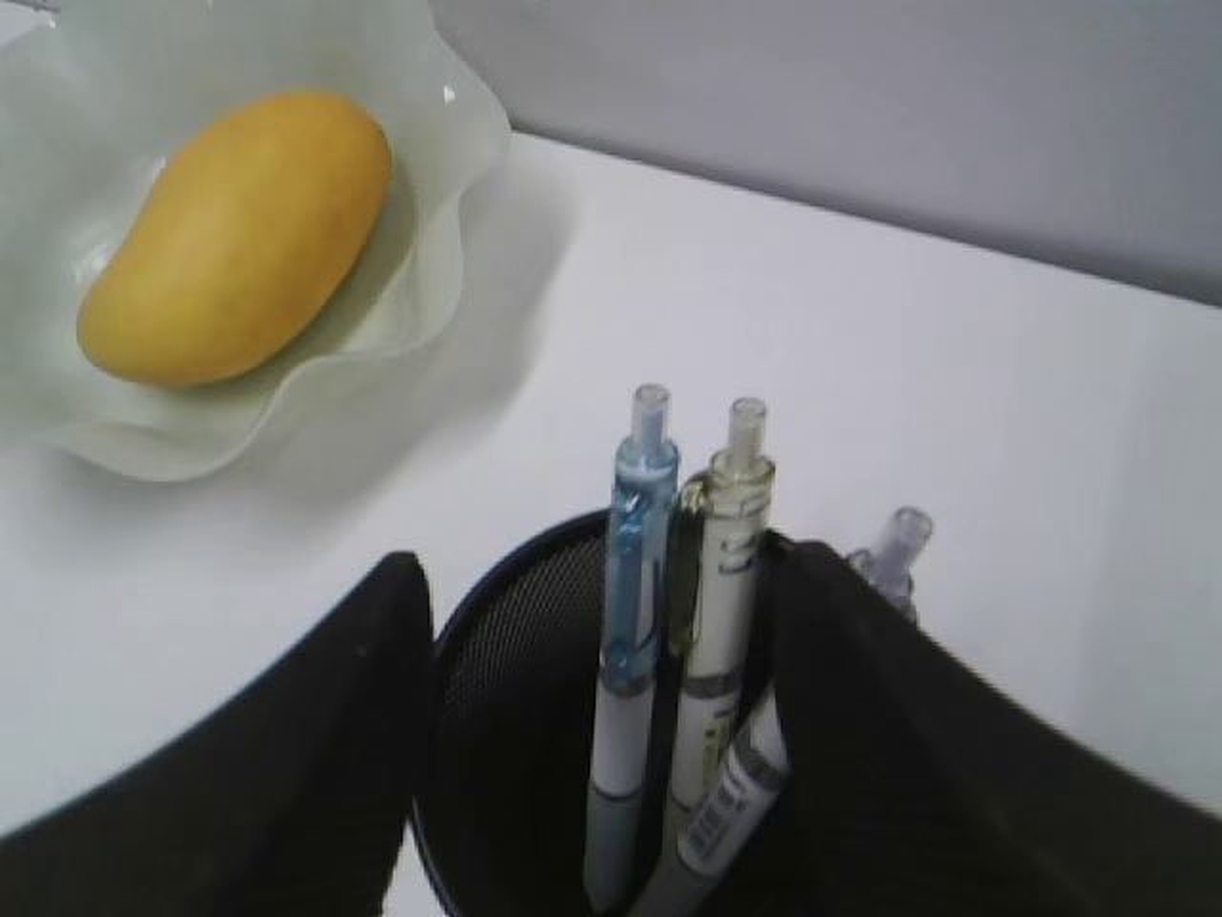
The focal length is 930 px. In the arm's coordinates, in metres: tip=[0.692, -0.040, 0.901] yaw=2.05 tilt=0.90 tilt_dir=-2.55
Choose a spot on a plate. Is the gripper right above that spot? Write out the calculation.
Plate: at (449, 182)
Going straight down, the gripper lands at: (641, 702)
Error right in the picture ≈ -0.063 m
Error up in the picture ≈ 0.177 m
Picture right, in the arm's axes = (cos(yaw), sin(yaw)) = (cos(2.05), sin(2.05)) = (-0.461, 0.887)
Picture up, in the arm's axes = (-sin(yaw), cos(yaw)) = (-0.887, -0.461)
Move = error right × picture right + error up × picture up = -0.063 × (-0.461, 0.887) + 0.177 × (-0.887, -0.461) = (-0.128, -0.137) m
New position = tip + move = (0.692, -0.040) + (-0.128, -0.137) = (0.564, -0.177) m
Length of the move = √((-0.128)² + (-0.137)²) = 0.187 m
Lined up (within 0.02 m)? 0.187 ≥ 0.02, so no
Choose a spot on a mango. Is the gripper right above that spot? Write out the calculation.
Mango: at (233, 237)
Going straight down, the gripper lands at: (641, 702)
Error right in the picture ≈ -0.120 m
Error up in the picture ≈ 0.144 m
Picture right, in the arm's axes = (cos(yaw), sin(yaw)) = (cos(2.05), sin(2.05)) = (-0.461, 0.887)
Picture up, in the arm's axes = (-sin(yaw), cos(yaw)) = (-0.887, -0.461)
Move = error right × picture right + error up × picture up = -0.120 × (-0.461, 0.887) + 0.144 × (-0.887, -0.461) = (-0.072, -0.173) m
New position = tip + move = (0.692, -0.040) + (-0.072, -0.173) = (0.620, -0.213) m
Length of the move = √((-0.072)² + (-0.173)²) = 0.187 m
Lined up (within 0.02 m)? 0.187 ≥ 0.02, so no
